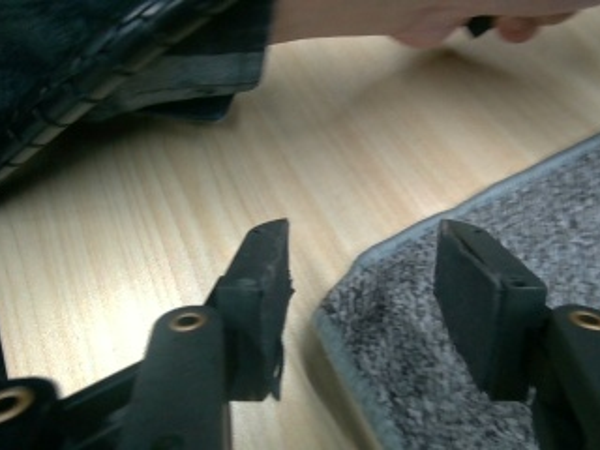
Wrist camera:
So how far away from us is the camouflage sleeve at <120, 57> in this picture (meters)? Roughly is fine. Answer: 0.12 m
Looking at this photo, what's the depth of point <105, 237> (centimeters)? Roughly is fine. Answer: 15 cm
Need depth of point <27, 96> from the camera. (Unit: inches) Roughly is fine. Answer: 5 in
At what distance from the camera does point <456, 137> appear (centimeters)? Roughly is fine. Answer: 16 cm
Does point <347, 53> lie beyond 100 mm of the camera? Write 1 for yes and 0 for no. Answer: 1
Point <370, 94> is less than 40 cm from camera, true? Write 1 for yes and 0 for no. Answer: 1
